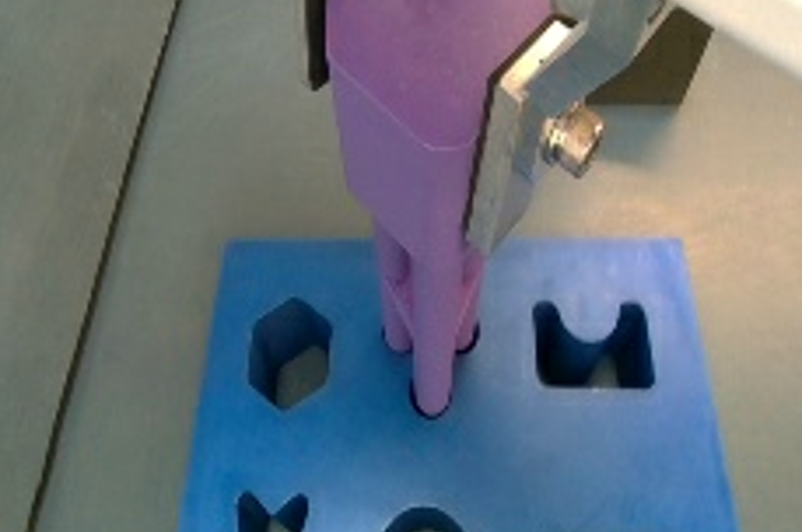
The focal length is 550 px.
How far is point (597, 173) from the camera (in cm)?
33.7
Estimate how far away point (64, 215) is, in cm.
33.6
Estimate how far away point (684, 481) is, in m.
0.220
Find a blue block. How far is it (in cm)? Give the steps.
Location: (534, 463)
Opposite edges: (190, 463), (723, 463)
Span in pixels = 723 - 190 = 533 px
Real span ≈ 22.6 cm
Distance from the camera = focal length × real span / span in pixels = 550 × 22.6 / 533 = 23.3 cm
